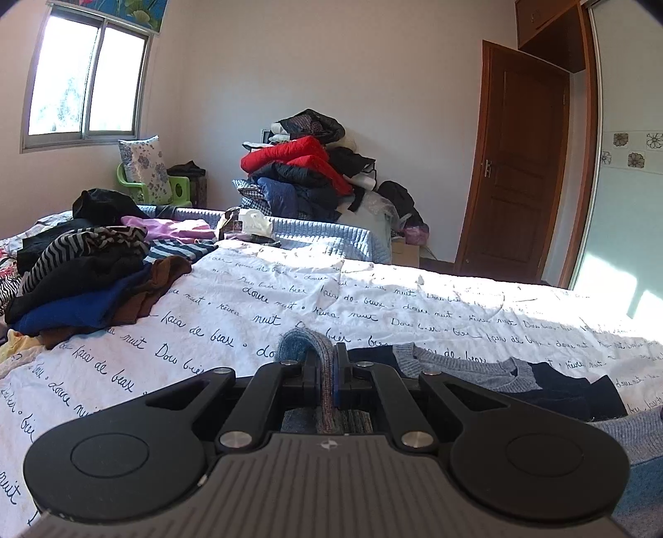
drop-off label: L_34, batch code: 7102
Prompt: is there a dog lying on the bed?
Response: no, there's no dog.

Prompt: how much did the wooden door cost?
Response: i can't tell the door's price from a photo.

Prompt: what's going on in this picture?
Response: it's a bedroom with a bed covered in a white sheet with writing on it, clothes lying on top, a big heap of clothes by the back wall, and a black gripper in the foreground.

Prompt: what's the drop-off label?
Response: the drop-off label is L_34.

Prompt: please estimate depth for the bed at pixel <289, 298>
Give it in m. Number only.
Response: 0.51

